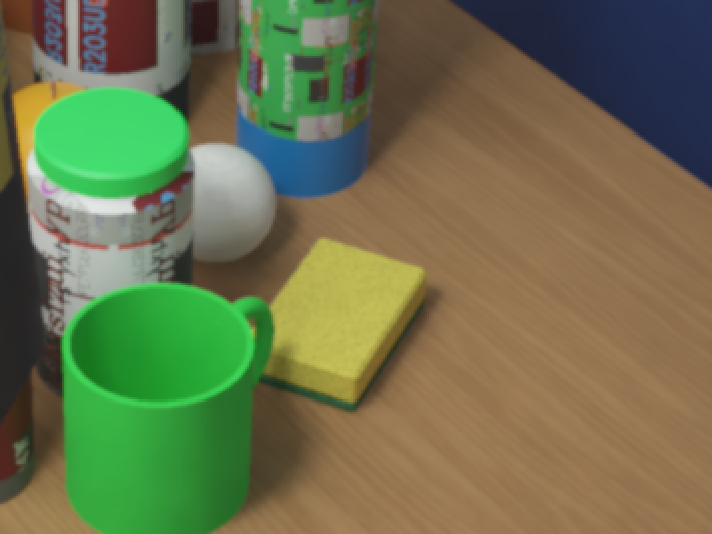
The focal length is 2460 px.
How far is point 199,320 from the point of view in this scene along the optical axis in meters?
1.190

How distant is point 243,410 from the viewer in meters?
1.155

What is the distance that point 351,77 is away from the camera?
134.9cm

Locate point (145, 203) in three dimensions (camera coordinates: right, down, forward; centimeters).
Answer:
(-9.9, -3.0, 116.3)

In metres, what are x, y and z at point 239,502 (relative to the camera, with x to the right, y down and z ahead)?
(-0.056, 0.113, 1.192)

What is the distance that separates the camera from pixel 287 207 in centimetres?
138.1

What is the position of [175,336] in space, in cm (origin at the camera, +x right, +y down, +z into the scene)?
(-8.7, 3.4, 120.1)

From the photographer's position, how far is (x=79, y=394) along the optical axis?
1134 mm

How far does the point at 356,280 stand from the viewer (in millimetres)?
1294

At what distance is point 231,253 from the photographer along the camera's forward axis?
131.5 cm

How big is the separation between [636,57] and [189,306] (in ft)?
1.937

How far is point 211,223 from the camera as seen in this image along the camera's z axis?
4.260 ft

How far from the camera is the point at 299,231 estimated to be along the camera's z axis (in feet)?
4.477
